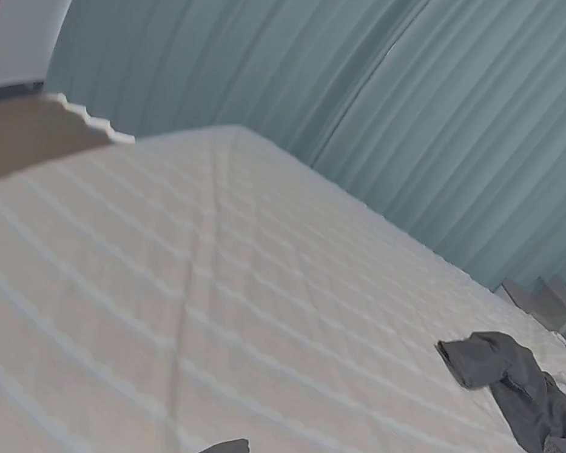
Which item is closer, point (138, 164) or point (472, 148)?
point (138, 164)

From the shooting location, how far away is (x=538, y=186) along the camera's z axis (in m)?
1.284

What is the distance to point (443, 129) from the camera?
1.338 m

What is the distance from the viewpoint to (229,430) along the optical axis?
30.3cm

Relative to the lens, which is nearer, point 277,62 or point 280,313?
point 280,313

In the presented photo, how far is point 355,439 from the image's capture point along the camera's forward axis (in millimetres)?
343

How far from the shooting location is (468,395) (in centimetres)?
50.6

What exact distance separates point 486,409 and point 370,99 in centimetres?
133.0

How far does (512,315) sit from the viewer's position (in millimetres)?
1092

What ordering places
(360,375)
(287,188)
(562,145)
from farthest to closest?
1. (562,145)
2. (287,188)
3. (360,375)

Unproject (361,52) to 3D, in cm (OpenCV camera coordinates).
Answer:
(29.7, -79.1, 132.9)

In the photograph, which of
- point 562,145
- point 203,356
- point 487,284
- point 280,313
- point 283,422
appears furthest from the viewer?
point 487,284

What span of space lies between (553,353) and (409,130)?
3.891 ft

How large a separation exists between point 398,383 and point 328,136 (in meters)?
1.238

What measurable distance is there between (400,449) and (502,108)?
1.521m

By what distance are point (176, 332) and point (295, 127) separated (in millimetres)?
1288

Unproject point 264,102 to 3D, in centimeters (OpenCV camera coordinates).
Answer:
(-10.9, -58.3, 152.5)

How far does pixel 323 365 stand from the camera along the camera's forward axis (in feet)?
1.457

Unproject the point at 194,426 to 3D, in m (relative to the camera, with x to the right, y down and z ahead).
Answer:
(-0.105, 0.197, 0.294)

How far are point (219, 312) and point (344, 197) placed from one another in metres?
0.881

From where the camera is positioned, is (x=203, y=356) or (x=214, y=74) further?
(x=214, y=74)

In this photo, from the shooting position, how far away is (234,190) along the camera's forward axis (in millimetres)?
811

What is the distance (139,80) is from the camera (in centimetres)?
163.7
